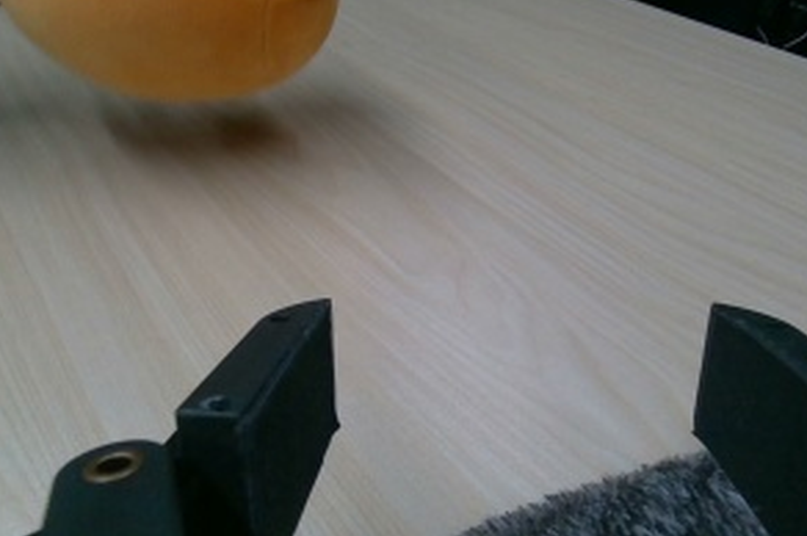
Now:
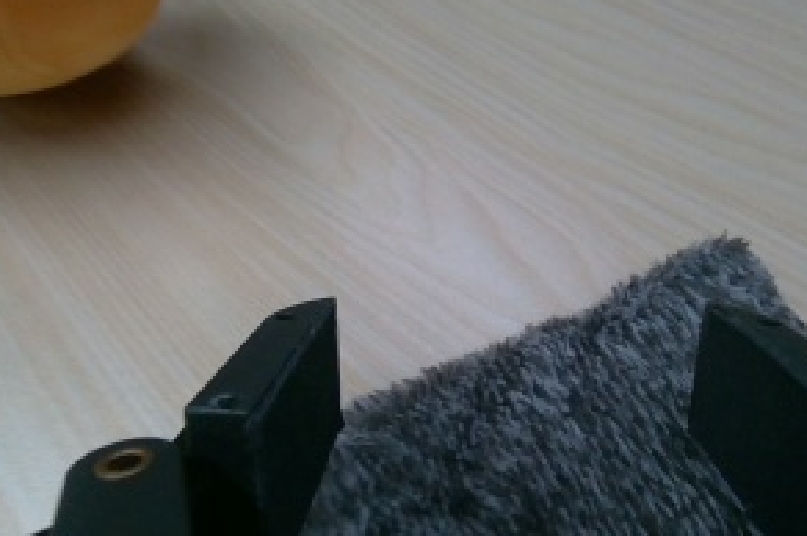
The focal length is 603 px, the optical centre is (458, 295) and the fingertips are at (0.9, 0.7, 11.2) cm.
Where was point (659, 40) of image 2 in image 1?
[735, 198]
